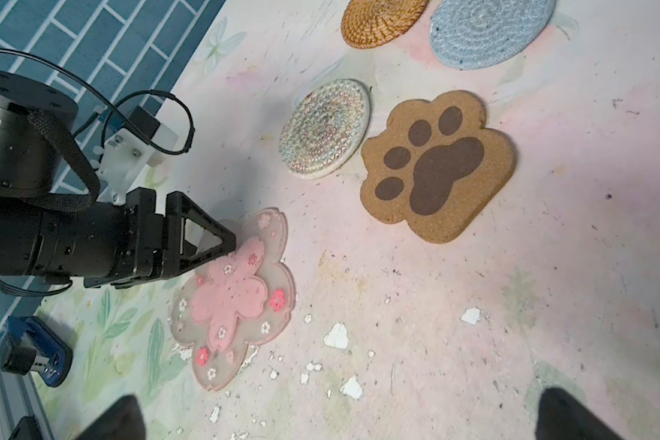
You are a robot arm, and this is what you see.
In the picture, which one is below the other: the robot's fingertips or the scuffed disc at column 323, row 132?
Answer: the robot's fingertips
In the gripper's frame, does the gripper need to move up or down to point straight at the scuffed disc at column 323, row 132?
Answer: down
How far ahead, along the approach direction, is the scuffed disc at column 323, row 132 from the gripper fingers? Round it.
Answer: approx. 32 cm
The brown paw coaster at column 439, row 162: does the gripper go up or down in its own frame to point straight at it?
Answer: down
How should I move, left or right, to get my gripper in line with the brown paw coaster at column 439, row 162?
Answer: right
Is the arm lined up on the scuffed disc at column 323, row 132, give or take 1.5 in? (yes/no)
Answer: no
